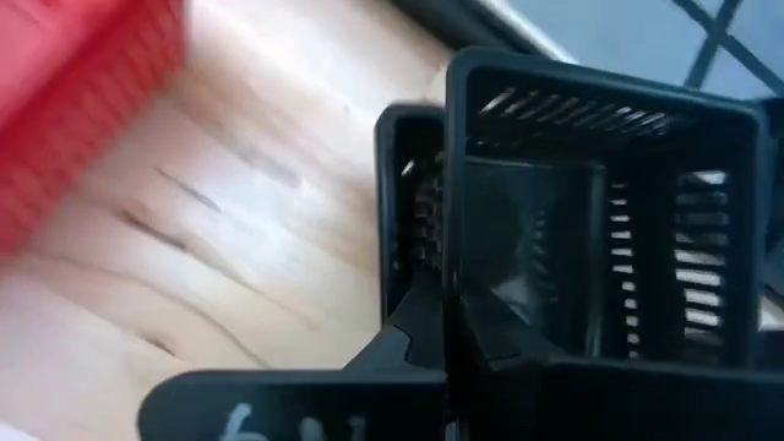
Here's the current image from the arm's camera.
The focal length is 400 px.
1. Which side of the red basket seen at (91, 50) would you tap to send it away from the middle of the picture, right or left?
right
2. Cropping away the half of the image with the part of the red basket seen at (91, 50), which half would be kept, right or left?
right
